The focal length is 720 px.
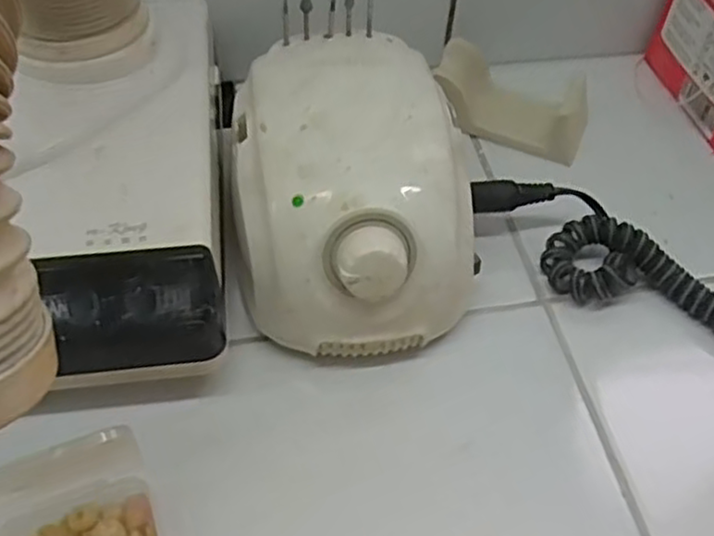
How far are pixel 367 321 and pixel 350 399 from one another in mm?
65

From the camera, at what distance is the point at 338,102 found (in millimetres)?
306

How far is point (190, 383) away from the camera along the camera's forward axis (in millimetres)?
305

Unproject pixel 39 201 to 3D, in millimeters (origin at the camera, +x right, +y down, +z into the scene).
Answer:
(-125, -26, 283)

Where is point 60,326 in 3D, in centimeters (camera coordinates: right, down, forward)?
(-11.0, 2.2, 26.5)

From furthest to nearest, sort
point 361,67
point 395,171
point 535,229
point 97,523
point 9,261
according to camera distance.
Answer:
1. point 535,229
2. point 361,67
3. point 395,171
4. point 97,523
5. point 9,261

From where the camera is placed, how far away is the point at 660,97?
0.454 metres

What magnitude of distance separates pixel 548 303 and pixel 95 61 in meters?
0.236

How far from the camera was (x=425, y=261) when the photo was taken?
295mm

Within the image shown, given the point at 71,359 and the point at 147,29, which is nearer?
the point at 71,359

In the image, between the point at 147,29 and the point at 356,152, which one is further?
the point at 147,29

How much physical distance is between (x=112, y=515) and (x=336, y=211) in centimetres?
14.3

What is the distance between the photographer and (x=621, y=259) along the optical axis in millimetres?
336

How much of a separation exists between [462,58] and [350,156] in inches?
6.53

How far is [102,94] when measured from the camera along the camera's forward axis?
318 mm

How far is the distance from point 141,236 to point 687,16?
0.344 m

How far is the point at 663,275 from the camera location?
0.345 meters

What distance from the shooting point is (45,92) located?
1.019ft

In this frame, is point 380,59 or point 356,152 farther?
point 380,59

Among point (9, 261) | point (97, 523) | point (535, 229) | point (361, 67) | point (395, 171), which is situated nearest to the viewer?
point (9, 261)

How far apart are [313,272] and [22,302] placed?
12.9 centimetres

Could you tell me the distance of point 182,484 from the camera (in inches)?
13.08

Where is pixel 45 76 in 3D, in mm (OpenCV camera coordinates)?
(-135, -83, 311)
